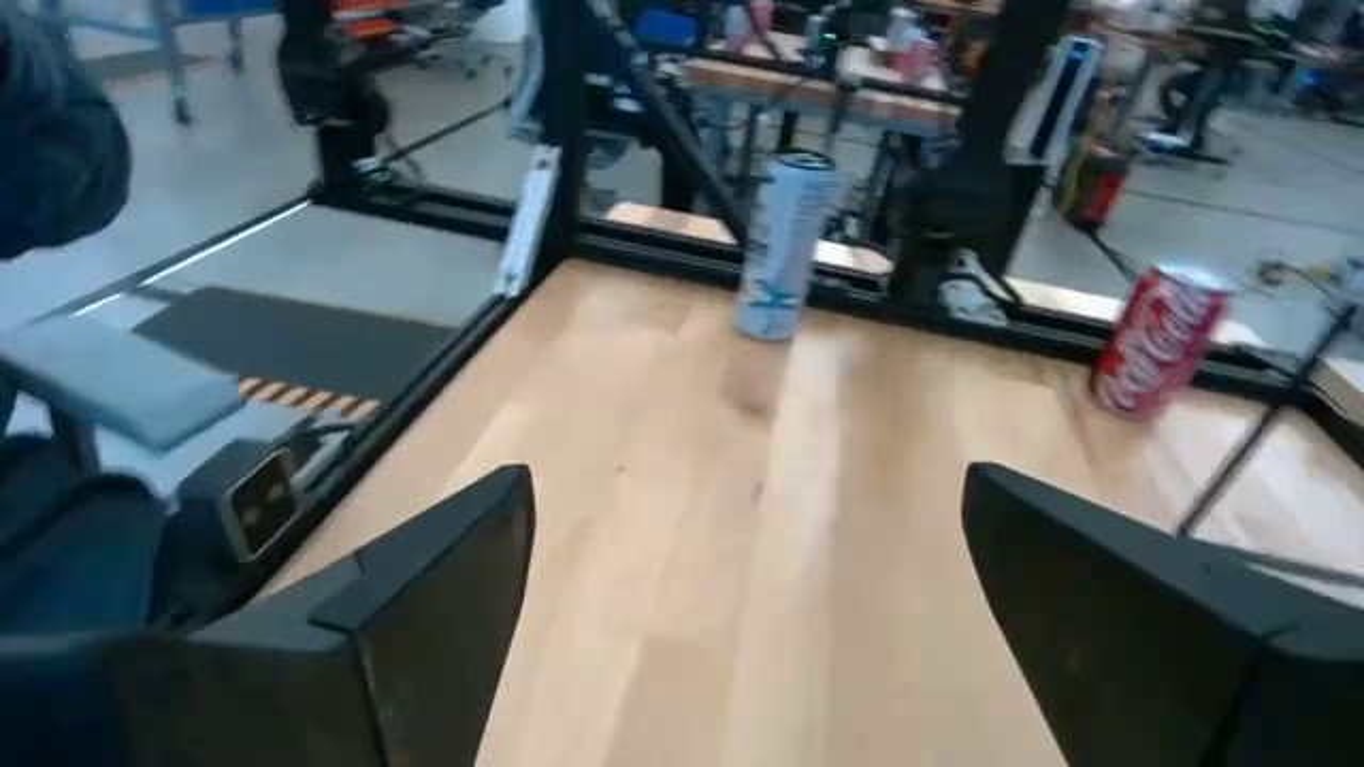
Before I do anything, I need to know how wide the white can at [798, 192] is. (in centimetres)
6 centimeters

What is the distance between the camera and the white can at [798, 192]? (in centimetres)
54 centimeters

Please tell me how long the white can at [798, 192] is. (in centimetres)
16 centimeters

